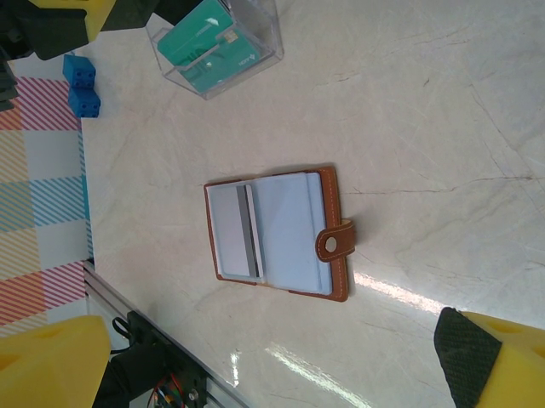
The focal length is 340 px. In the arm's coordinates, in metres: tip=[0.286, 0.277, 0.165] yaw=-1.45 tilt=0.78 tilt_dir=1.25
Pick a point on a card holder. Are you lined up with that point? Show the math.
Card holder: at (277, 234)
Going straight down, the gripper lands at: (438, 231)
Offset right in the picture ~ -0.124 m
Offset up in the picture ~ -0.019 m
Picture right, in the arm's axes = (cos(yaw), sin(yaw)) = (cos(-1.45), sin(-1.45)) = (0.121, -0.993)
Picture up, in the arm's axes = (-sin(yaw), cos(yaw)) = (0.993, 0.121)
Move = offset right * picture right + offset up * picture up = -0.124 * (0.121, -0.993) + (-0.019) * (0.993, 0.121) = (-0.034, 0.121) m
Target = tip + move = (0.286, 0.277) + (-0.034, 0.121) = (0.252, 0.398) m
Length of the move = sqrt((-0.034)**2 + 0.121**2) = 0.126 m
Lined up (within 0.02 m)? 0.126 >= 0.02, so no
